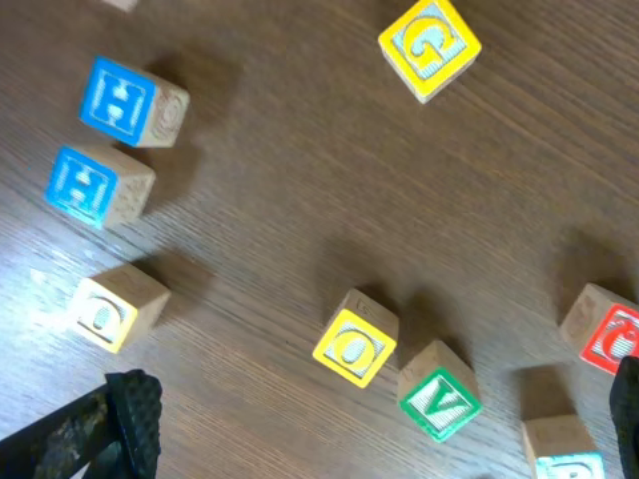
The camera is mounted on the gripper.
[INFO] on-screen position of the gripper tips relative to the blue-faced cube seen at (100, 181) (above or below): below
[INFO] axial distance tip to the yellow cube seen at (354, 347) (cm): 8.9
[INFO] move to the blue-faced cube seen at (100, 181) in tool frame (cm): 12.6 left, 0.9 up, 12.0 forward
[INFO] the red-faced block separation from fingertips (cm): 14.0
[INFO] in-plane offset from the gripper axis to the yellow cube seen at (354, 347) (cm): 0.8 left, 6.2 down
